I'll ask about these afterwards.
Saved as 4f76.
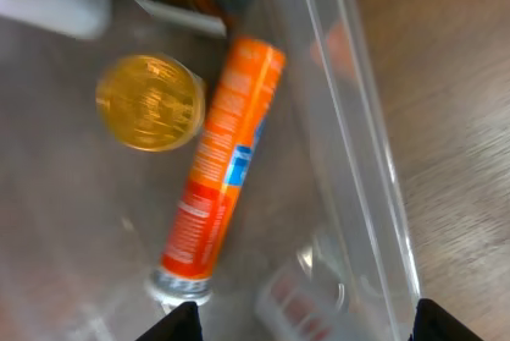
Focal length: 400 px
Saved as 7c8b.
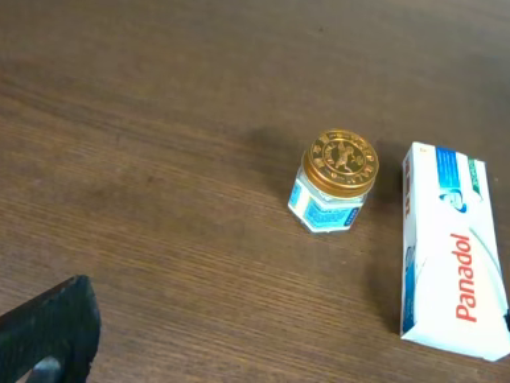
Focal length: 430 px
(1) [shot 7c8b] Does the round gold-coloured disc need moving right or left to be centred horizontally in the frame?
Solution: left
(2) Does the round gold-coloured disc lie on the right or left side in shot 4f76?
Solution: left
